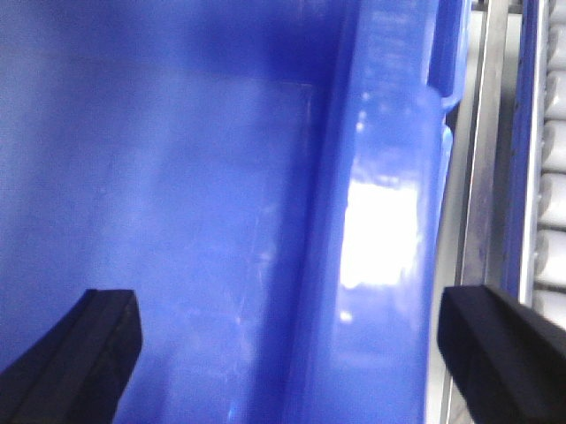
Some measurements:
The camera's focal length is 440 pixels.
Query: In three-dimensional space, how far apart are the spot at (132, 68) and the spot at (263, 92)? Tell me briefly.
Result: Just about 94mm.
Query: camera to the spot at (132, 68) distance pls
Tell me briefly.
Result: About 305mm from the camera.
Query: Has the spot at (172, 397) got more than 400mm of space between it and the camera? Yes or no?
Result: no
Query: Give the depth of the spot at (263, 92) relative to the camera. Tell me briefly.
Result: Its depth is about 295mm.
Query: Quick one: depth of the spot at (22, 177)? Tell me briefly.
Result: The depth is 284mm.
